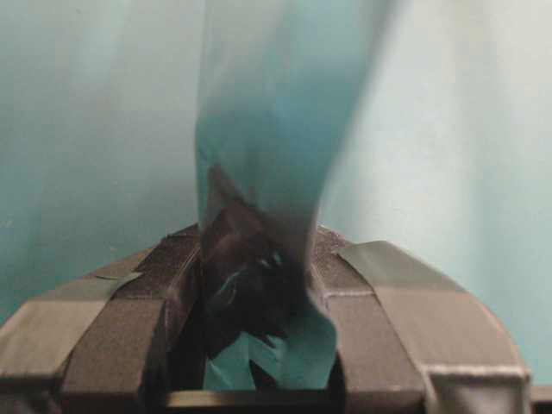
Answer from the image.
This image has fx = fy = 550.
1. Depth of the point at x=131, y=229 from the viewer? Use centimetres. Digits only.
17.8
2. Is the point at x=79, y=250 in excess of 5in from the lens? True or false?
true
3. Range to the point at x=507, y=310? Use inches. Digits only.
7.1
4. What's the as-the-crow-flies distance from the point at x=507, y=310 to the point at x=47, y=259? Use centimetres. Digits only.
15.0
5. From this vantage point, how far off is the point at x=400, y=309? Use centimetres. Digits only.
8.4
